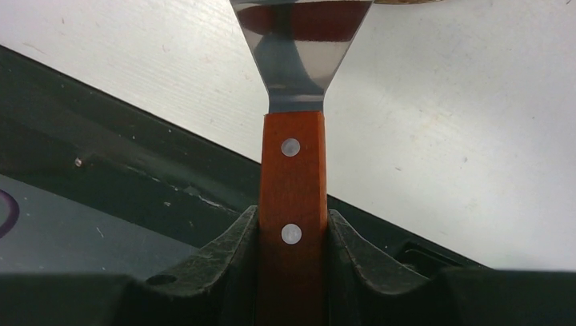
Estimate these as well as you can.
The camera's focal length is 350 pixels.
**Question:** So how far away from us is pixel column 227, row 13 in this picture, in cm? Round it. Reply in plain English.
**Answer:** The z-distance from the camera to pixel column 227, row 13 is 25cm.

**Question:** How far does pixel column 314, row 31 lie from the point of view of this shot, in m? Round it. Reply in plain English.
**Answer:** Pixel column 314, row 31 appears at a camera distance of 0.14m.

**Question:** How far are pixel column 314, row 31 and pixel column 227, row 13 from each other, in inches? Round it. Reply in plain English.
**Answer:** In the real scene, pixel column 314, row 31 and pixel column 227, row 13 are separated by 5in, point to point.

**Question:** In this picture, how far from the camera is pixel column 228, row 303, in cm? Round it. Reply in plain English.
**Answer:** Along the camera's viewing axis, pixel column 228, row 303 is 7cm out.

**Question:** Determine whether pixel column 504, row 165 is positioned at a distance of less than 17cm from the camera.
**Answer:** no

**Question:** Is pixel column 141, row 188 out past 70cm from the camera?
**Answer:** no

